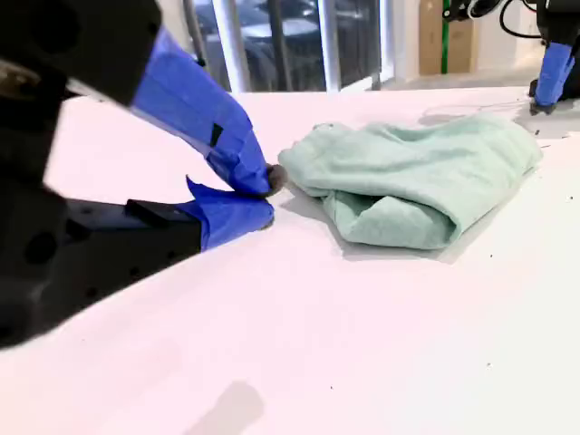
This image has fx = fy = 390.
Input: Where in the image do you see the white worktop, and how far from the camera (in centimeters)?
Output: column 381, row 344, 16.0 cm
